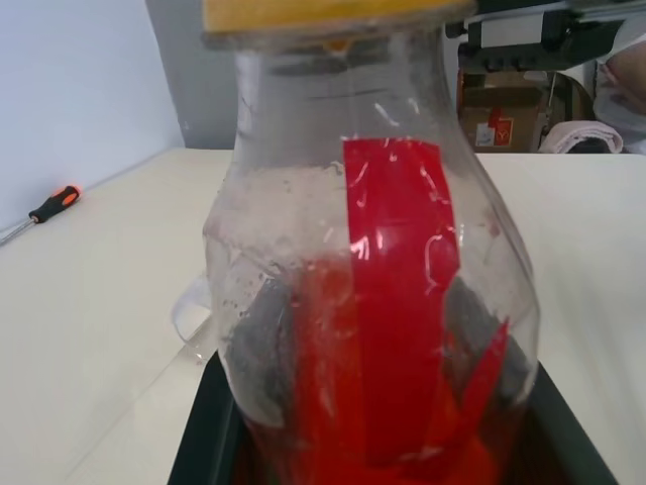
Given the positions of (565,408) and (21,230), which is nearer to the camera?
(565,408)

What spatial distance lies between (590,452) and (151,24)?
957 mm

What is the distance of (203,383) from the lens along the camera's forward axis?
7.1 centimetres

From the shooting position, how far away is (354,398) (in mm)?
65

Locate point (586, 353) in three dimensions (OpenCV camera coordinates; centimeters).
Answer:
(17.4, 7.3, 26.0)

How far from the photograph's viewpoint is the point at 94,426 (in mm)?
263

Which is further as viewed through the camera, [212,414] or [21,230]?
[21,230]

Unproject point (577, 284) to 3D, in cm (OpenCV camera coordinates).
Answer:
(20.2, 3.3, 31.4)

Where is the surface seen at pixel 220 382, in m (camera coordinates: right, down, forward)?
(-0.017, 0.024, 0.068)

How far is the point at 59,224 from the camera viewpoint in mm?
569

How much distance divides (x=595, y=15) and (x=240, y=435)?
17.8 cm

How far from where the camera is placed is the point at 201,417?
0.208ft

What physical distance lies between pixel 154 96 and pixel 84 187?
251mm

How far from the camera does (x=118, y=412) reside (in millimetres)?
271

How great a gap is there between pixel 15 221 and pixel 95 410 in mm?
458

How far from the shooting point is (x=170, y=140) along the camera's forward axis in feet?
2.846

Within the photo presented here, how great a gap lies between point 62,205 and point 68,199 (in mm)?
15

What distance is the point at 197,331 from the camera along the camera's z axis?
31.8 centimetres

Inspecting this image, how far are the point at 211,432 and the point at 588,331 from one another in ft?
0.971

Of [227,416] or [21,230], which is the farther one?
[21,230]

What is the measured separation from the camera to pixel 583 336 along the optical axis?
27.1 centimetres
